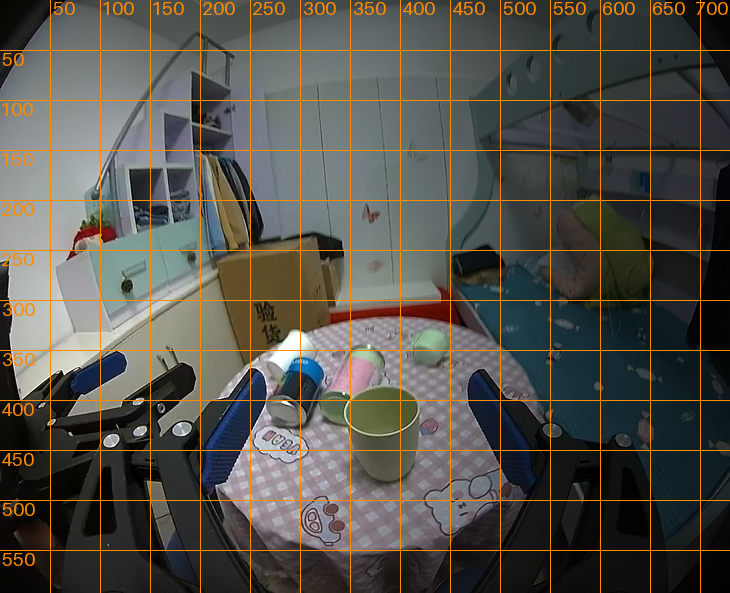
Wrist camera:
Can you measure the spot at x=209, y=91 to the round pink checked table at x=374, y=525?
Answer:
around 2172 millimetres
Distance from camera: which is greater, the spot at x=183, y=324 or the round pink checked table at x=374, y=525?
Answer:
the spot at x=183, y=324
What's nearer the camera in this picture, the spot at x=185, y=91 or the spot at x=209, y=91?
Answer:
the spot at x=185, y=91
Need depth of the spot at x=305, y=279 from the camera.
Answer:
around 1231 millimetres
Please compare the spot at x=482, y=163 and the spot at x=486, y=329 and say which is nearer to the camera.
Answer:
the spot at x=486, y=329
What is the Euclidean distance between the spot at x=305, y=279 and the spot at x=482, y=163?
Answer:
around 1377 millimetres
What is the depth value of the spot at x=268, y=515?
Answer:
around 243 millimetres
